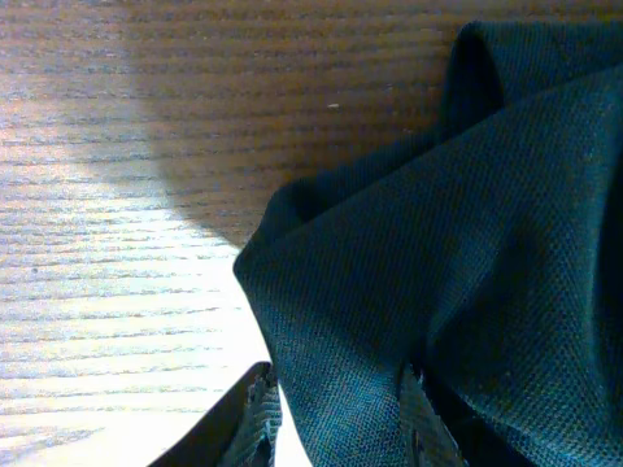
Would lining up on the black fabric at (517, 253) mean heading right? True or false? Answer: true
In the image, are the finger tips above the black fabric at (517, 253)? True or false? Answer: false
